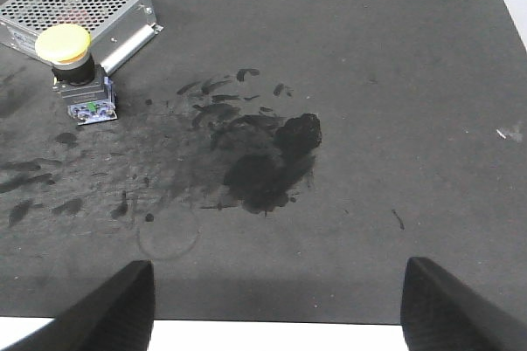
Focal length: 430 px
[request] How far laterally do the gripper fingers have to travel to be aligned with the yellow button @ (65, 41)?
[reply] Left by 154 mm.
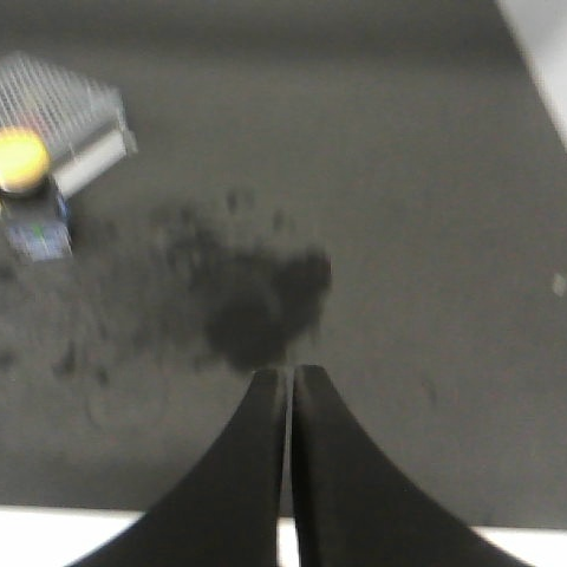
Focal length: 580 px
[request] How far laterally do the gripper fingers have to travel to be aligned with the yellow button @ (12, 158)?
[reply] Left by 158 mm.
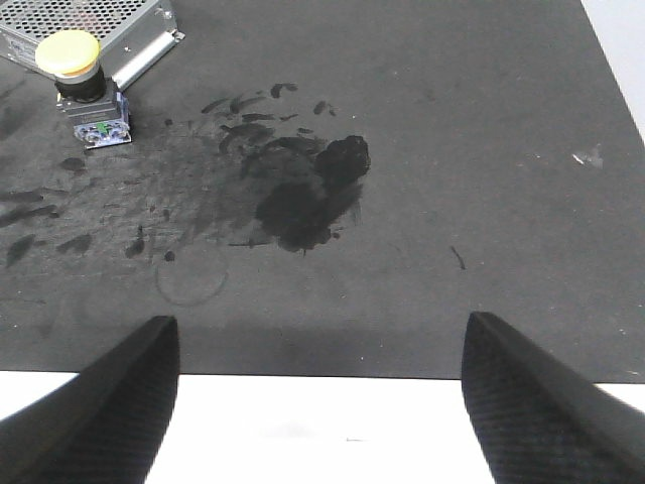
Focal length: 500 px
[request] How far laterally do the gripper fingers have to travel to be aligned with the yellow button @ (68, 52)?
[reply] Left by 156 mm.
